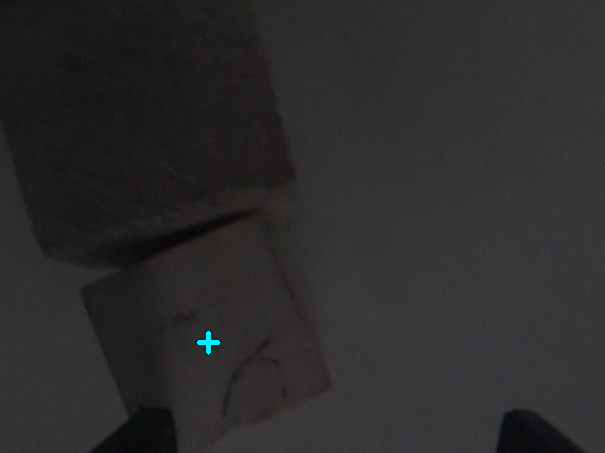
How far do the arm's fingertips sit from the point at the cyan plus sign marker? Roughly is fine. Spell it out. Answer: Three centimetres
